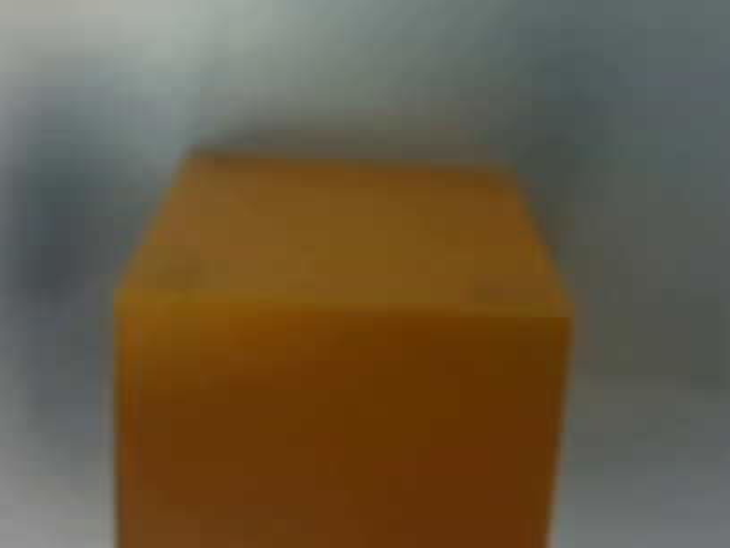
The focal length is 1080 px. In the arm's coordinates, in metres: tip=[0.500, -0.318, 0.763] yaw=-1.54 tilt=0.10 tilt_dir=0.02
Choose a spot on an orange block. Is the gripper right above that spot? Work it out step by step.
Orange block: pixel (341, 372)
Going straight down, the gripper lands at: (382, 458)
Error right in the image ≈ -0.004 m
Error up in the image ≈ 0.020 m
Image right, in the arm's axes = (cos(yaw), sin(yaw)) = (cos(-1.54), sin(-1.54)) = (0.031, -1.000)
Image up, in the arm's axes = (-sin(yaw), cos(yaw)) = (1.000, 0.031)
Move = error right × image right + error up × image up = -0.004 × (0.031, -1.000) + 0.020 × (1.000, 0.031) = (0.020, 0.005) m
Goal = tip + move = (0.500, -0.318) + (0.020, 0.005) = (0.520, -0.313) m
Length of the move = √(0.020² + 0.005²) = 0.021 m
Lined up (within 0.02 m)? 0.021 ≥ 0.02, so no
